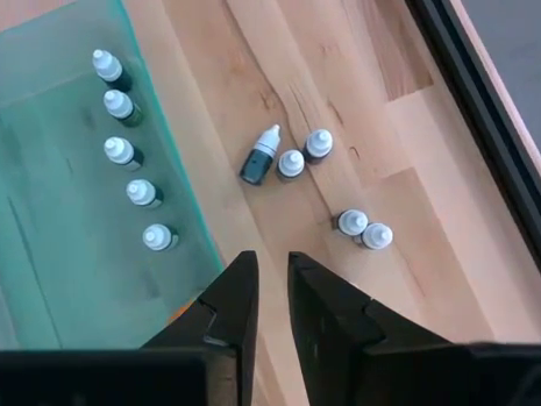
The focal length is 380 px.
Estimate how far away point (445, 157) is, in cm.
29.5
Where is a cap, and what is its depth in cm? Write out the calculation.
Location: (120, 106)
Edges: (106, 92), (128, 114)
Apparent size = √((128 - 106)² + (114 - 92)²) = 31 px
Physical size ≈ 2.1 cm
Depth = focal length × physical size / apparent size = 380 × 2.1 / 31 = 25.7 cm
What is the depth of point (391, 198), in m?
0.293
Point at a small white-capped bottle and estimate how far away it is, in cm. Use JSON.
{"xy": [122, 152], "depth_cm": 26.5}
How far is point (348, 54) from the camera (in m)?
0.306
